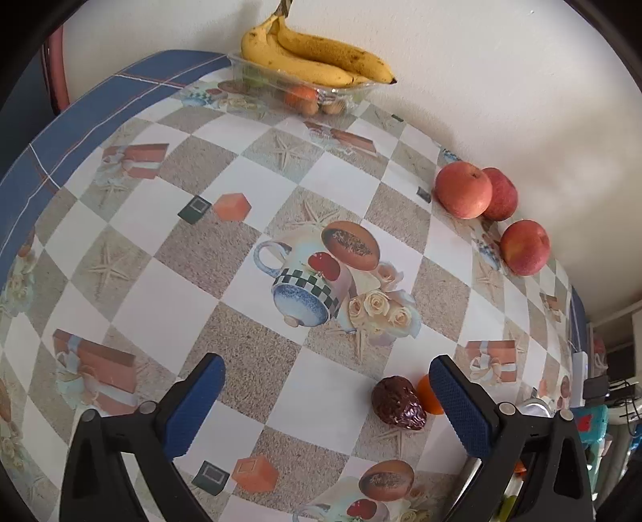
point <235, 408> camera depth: 0.13 m
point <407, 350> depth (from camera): 0.18 m
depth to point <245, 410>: 0.13 m
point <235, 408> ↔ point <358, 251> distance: 0.15 m
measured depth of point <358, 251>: 0.19 m
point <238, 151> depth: 0.20 m
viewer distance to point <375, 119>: 0.29 m
